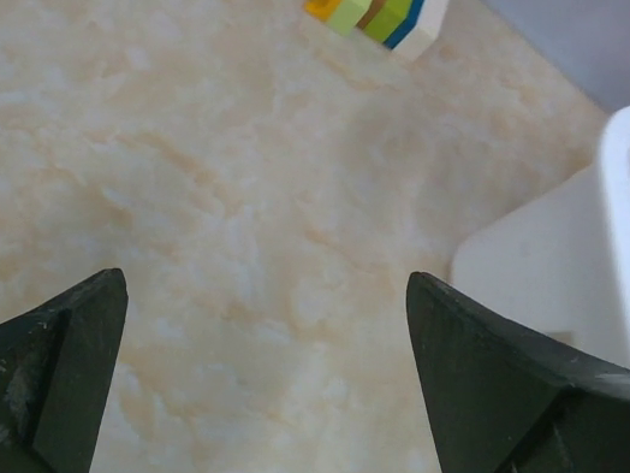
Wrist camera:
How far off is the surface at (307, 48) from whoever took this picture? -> 14.7 inches
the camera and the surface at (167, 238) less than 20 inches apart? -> Yes
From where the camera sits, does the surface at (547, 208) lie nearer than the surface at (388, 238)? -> Yes
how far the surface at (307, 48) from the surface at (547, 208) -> 7.8 inches
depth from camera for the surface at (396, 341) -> 13.2 inches
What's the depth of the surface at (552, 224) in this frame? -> 10.9 inches
